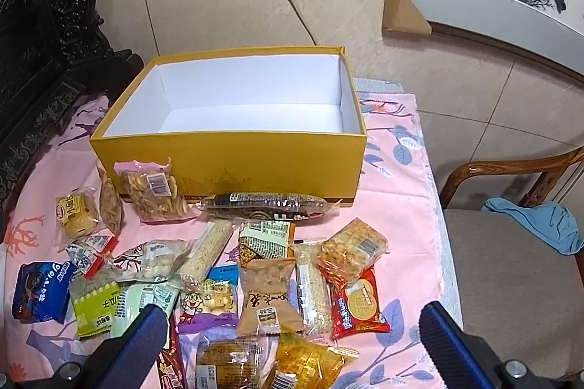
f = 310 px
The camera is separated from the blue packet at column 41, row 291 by 11 inches.
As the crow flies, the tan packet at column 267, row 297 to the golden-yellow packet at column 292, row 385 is 4 inches.
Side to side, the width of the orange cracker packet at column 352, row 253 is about 2 inches.
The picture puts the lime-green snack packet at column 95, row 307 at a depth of 11 inches.
